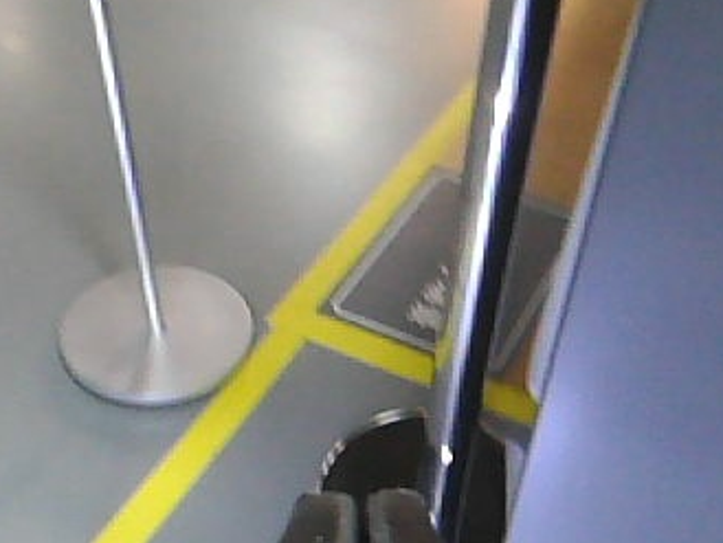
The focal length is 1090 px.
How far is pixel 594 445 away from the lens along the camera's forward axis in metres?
0.606

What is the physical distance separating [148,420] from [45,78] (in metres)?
0.953

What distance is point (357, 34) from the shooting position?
2.346 meters

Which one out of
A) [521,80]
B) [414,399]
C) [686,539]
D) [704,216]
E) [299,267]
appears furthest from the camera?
[299,267]

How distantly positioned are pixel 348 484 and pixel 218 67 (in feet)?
3.691

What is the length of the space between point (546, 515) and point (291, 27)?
184.8cm

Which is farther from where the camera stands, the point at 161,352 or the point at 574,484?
the point at 161,352

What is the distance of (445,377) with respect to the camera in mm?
1174

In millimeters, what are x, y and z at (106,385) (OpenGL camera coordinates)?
(-347, -156, -1477)

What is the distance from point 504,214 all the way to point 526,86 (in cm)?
13.5

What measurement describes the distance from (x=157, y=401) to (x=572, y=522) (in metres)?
0.907

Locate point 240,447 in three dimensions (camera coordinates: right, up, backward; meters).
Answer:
(-0.161, -0.235, -1.439)

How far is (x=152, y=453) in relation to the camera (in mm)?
1419

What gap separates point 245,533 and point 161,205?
2.296 ft

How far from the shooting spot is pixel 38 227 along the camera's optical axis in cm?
178.2

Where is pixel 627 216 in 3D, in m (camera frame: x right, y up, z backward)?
(0.124, 0.026, -0.507)

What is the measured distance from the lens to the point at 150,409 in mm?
1479

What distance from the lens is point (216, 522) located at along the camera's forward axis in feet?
4.409

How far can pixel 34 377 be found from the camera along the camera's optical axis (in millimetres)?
1520

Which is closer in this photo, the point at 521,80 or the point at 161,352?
the point at 521,80

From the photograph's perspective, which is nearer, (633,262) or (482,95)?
(633,262)

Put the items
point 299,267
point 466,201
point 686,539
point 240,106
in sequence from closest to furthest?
point 686,539 < point 466,201 < point 299,267 < point 240,106

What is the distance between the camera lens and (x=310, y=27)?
2362 mm
